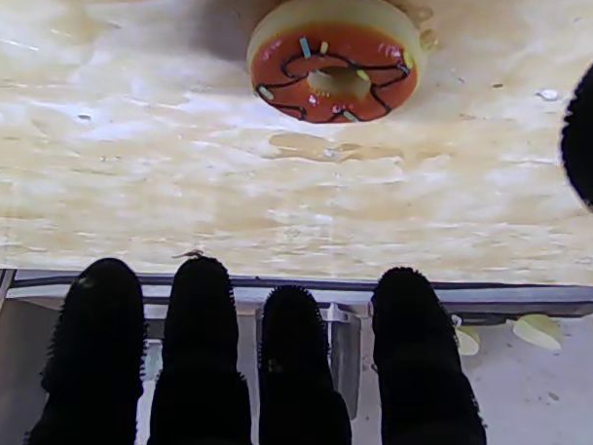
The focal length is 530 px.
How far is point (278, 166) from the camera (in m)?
0.252
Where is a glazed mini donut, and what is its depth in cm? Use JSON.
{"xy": [337, 57], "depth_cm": 13.4}
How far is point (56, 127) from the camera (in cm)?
21.3
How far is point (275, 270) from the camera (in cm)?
49.1
